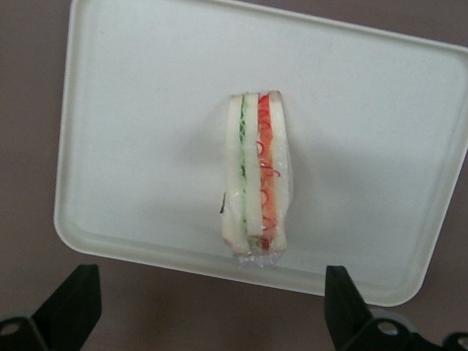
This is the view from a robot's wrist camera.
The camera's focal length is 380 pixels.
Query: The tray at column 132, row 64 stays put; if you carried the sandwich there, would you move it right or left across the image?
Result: Left
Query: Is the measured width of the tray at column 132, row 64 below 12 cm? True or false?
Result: False
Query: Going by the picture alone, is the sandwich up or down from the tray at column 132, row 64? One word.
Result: Down
